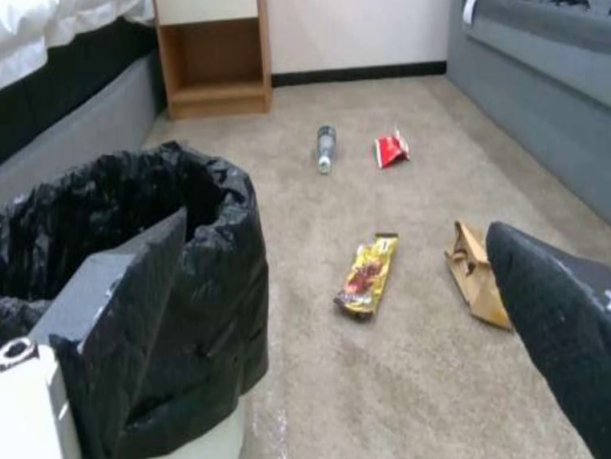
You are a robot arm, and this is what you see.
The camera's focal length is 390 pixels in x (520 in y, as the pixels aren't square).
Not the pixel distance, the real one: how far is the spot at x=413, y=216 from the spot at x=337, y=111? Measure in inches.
27.1
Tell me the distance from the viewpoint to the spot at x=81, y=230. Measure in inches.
18.9
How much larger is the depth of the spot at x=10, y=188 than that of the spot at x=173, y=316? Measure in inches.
16.6
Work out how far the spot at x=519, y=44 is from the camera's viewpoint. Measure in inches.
44.7
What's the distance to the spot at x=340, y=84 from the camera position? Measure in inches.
71.3
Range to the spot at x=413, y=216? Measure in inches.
36.2
